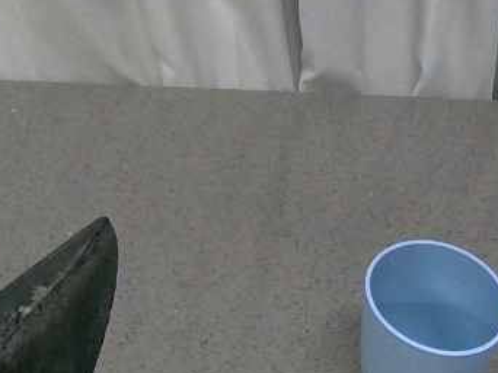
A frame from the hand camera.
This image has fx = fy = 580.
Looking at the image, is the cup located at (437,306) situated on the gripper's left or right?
right
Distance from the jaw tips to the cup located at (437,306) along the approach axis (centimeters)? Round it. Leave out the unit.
18
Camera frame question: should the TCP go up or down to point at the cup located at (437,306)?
down
